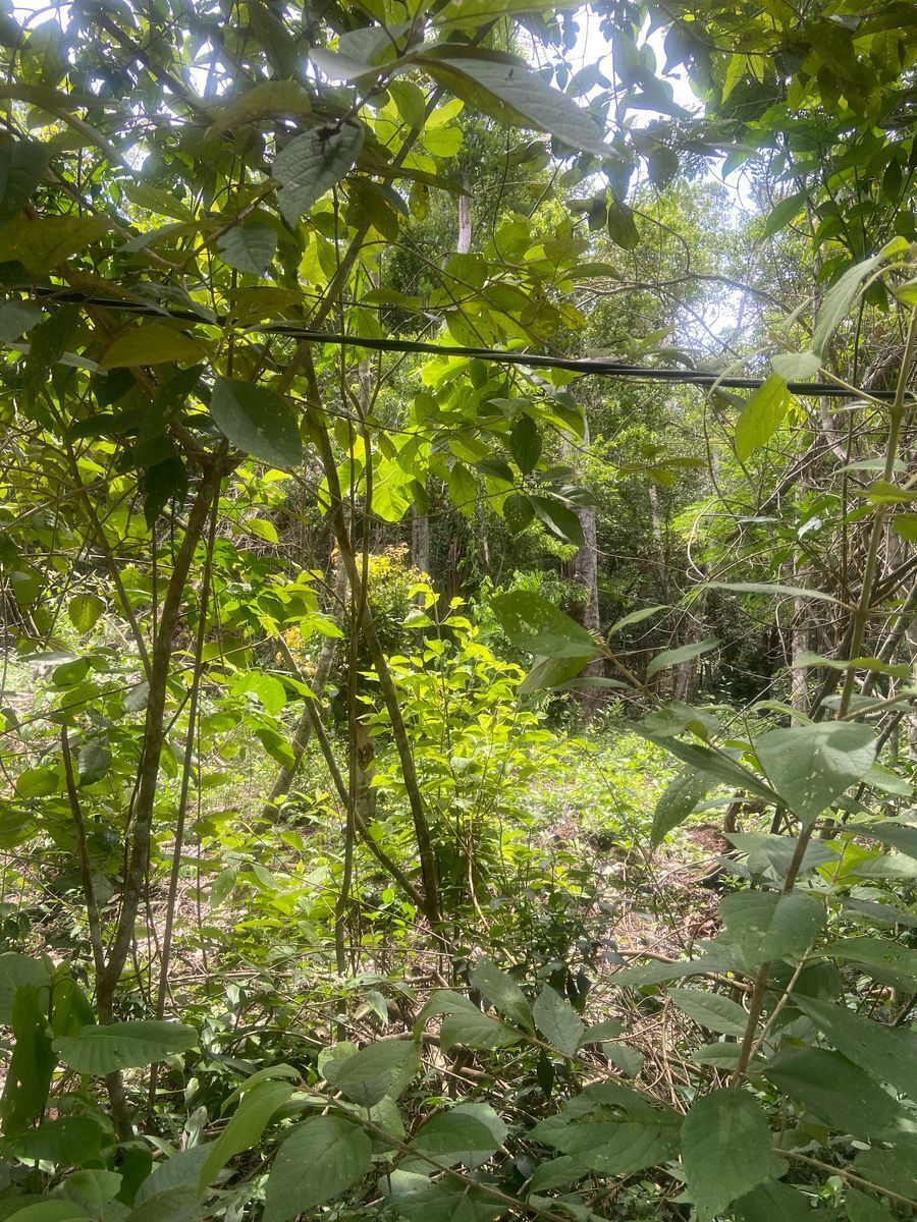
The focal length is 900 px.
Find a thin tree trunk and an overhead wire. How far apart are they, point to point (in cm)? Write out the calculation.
Thin tree trunk: at (378, 654), depth ≈ 281.9 cm
Overhead wire: at (472, 354), depth ≈ 194.2 cm
Offset across the image ≈ 74.1 cm
Depth offset = 281.9 - 194.2 = 87.7 cm
Distance = √(offset across the image² + depth offset²) = √(74.1² + 87.7²) = 114.8 cm
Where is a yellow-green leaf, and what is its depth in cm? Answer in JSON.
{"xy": [151, 347], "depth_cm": 144.3}
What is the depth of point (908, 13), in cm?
205.6
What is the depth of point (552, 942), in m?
2.901
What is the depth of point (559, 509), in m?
2.095
